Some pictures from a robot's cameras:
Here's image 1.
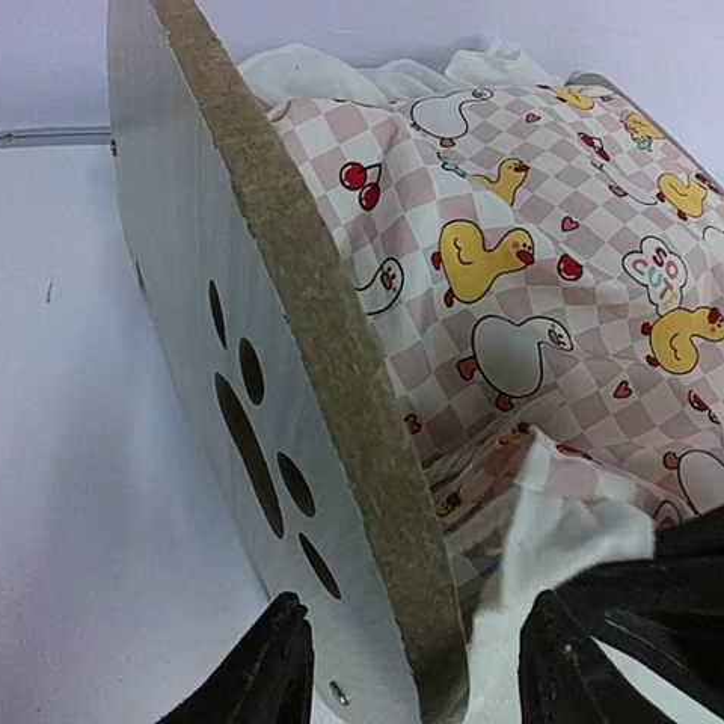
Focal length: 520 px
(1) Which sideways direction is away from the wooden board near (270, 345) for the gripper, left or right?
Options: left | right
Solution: right
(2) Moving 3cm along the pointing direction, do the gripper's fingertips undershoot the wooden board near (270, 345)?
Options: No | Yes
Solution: No
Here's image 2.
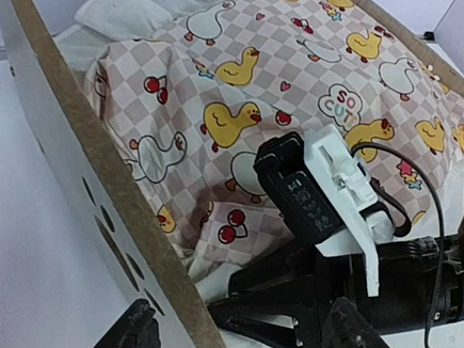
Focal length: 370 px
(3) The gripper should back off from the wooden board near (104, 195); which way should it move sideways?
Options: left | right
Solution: right
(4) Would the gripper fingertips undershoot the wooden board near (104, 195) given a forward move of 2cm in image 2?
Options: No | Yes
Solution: Yes
